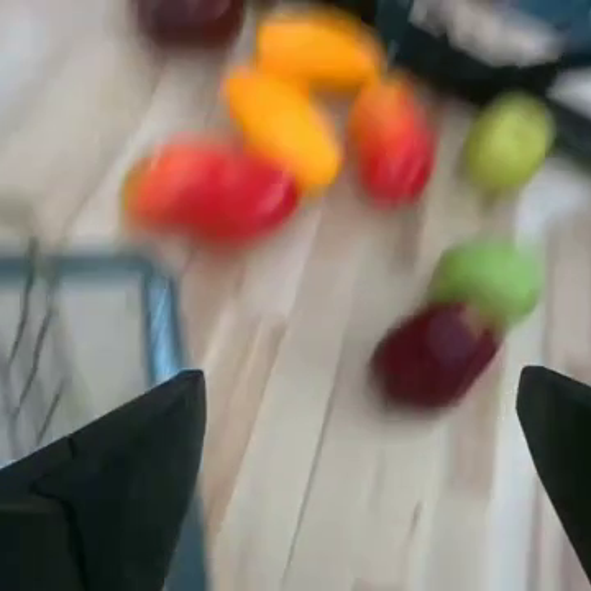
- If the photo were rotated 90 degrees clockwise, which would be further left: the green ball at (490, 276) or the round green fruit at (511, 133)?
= the green ball
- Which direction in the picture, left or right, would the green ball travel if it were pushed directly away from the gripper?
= right
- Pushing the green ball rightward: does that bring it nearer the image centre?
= no
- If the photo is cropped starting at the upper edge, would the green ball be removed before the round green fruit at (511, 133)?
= no
